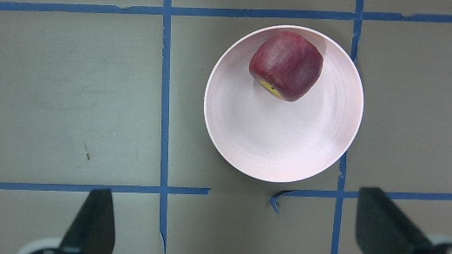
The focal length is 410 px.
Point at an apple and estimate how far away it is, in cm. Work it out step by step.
Location: (287, 63)
Opposite edges: (263, 44), (311, 86)
Apparent span = √((311 − 263)² + (86 − 44)²) = 64 px
Physical span ≈ 7.1 cm
Distance from the camera = focal length × physical span ÷ apparent span = 410 × 7.1 ÷ 64 = 45.5 cm
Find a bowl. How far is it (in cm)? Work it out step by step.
Location: (278, 140)
Opposite edges: (204, 103), (363, 103)
Apparent span = 363 − 204 = 159 px
Physical span ≈ 19.4 cm
Distance from the camera = focal length × physical span ÷ apparent span = 410 × 19.4 ÷ 159 = 50.0 cm
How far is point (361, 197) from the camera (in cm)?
14.2
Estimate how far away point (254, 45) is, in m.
0.492
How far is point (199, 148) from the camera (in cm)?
53.3
